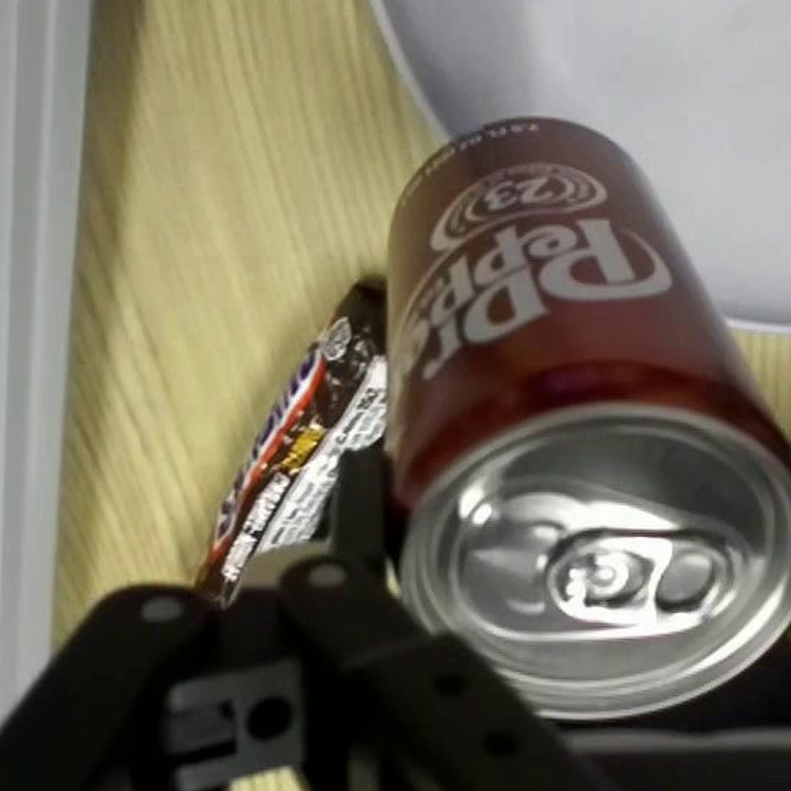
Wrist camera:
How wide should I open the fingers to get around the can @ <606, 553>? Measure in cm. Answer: 5.3cm
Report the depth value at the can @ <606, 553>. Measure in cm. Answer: 14.0cm
